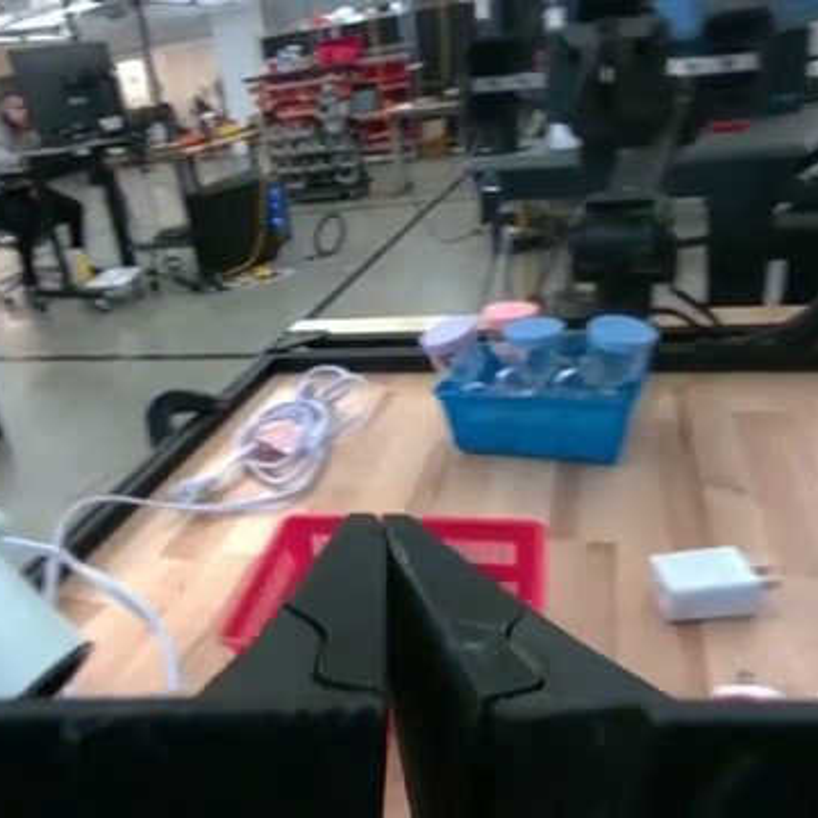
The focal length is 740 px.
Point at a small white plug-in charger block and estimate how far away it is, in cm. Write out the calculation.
Position in the image: (710, 587)
Endpoints: (709, 548), (714, 616)
Apparent size = sqrt((714 - 709)^2 + (616 - 548)^2) = 68 px
Real size: about 3.7 cm
Depth = focal length * real size / apparent size = 740 * 3.7 / 68 = 40.3 cm
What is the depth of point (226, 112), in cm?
504.5
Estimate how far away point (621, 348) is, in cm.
51.1
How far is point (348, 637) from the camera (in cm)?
6.9
